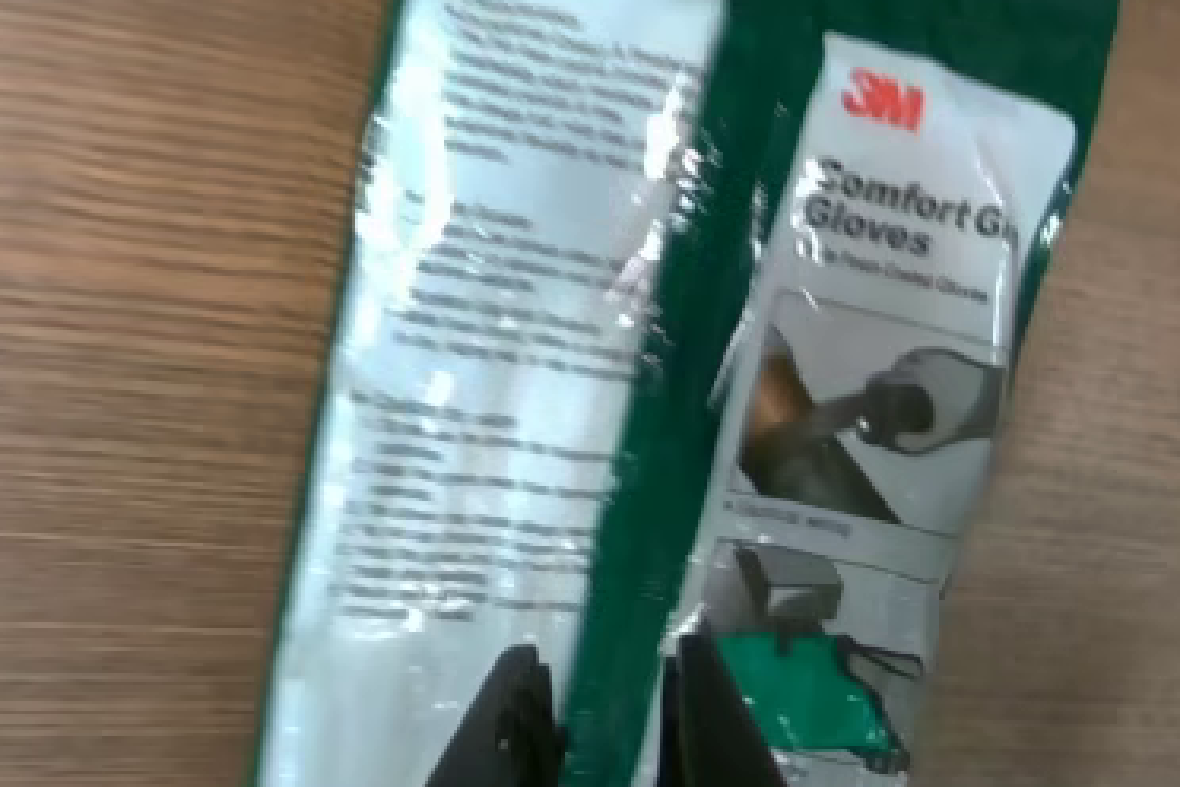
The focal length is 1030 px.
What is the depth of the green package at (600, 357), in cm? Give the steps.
True size ≈ 12.5 cm
Opposite edges: (340, 306), (994, 435)
Size in the image = √((994 − 340)² + (435 − 306)²) = 667 px
Distance = focal length × true size / size in the image = 1030 × 12.5 / 667 = 19.3 cm
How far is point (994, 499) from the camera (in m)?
0.221
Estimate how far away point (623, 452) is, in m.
0.181
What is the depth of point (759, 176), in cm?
18.2
